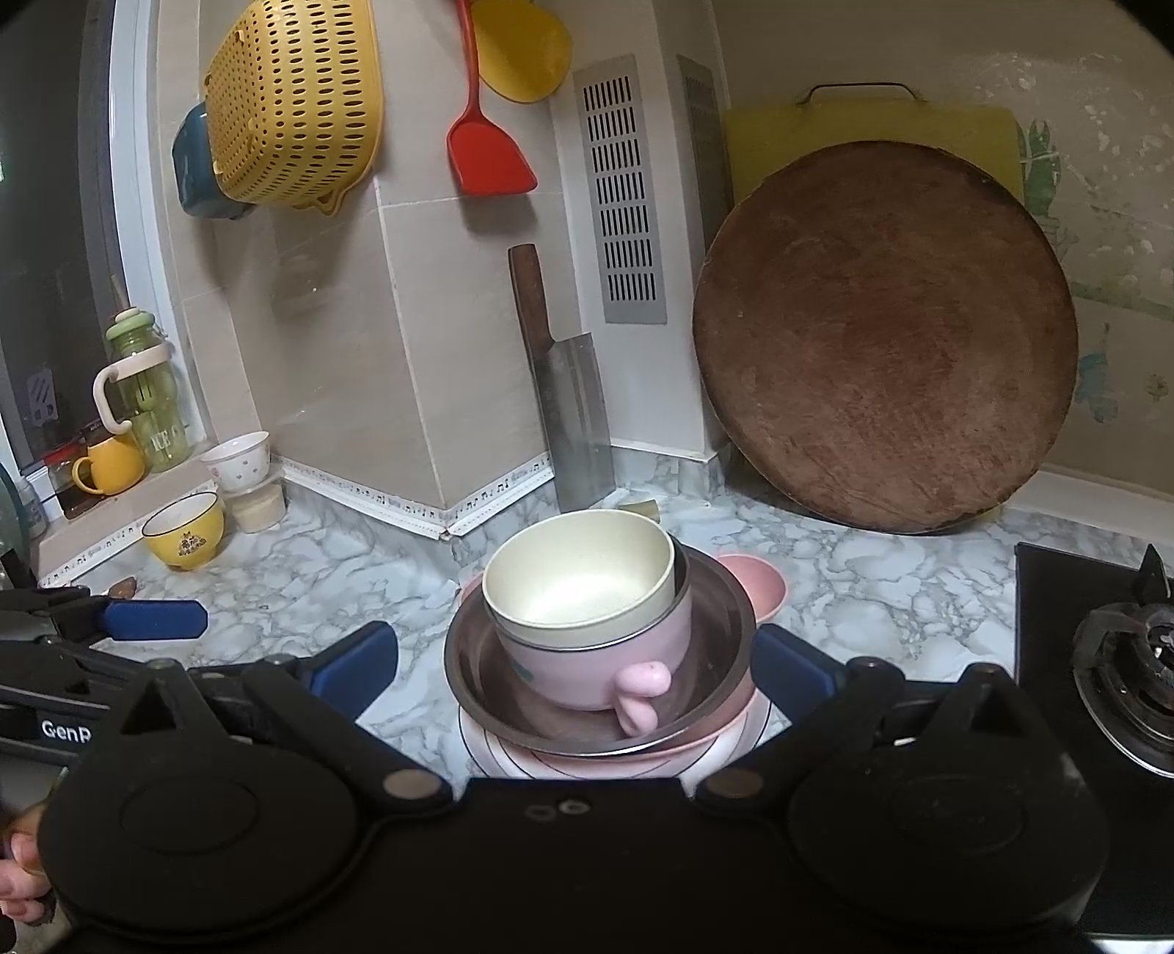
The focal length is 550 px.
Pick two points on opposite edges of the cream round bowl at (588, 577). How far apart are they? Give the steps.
Actual span ≈ 11.2 cm
Edges: (484, 596), (672, 564)
Apparent span = √((672 − 484)² + (596 − 564)²) = 191 px
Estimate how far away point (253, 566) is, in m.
0.614
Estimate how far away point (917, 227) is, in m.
0.346
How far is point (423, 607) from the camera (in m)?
0.500
